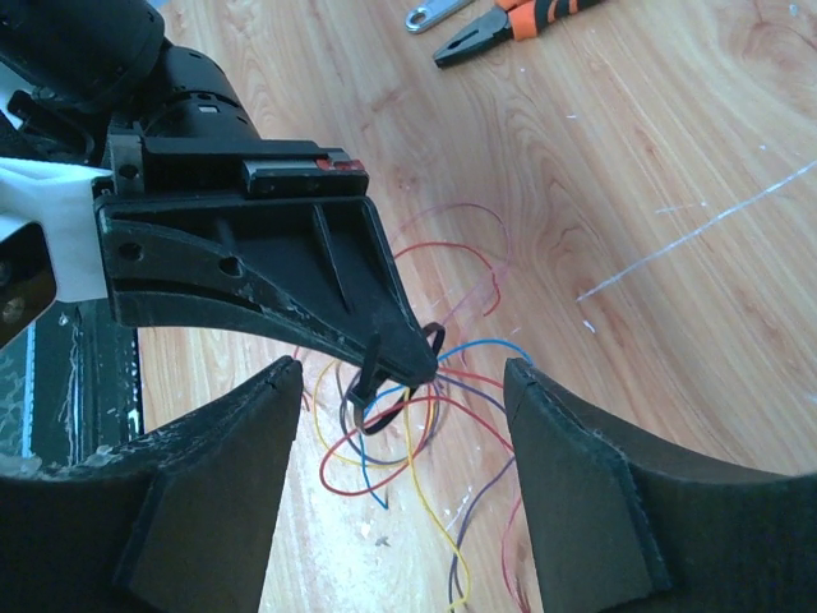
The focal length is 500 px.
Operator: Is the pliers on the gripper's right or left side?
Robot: Right.
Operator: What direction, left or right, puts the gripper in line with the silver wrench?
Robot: Right.
